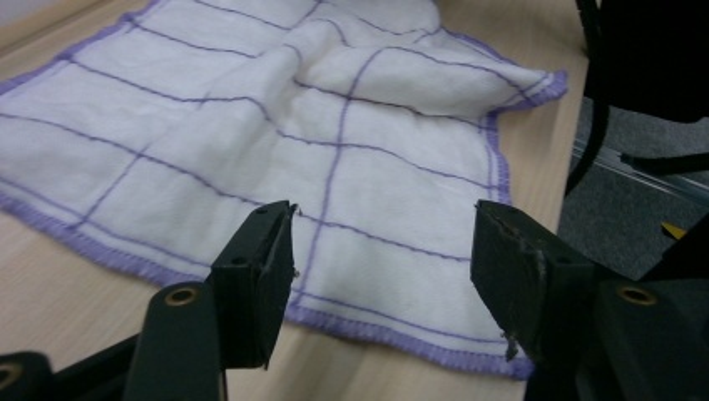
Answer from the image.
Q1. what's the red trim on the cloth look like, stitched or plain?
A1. The trim is purple, not red; it's stitched.

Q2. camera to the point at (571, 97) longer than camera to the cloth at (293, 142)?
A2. Yes

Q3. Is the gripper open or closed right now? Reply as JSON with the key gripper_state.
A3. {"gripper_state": "open"}

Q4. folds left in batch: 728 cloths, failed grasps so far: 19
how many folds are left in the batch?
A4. There are 728 cloths left to fold in the batch.

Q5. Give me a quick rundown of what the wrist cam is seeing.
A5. A white cloth with purple grid lines and a purple stitched edge lies on a light wood-look table, rumpled toward the back. Two black gripper fingers come in from the bottom left and right. Off the table on the right there are black objects and a grey floor.

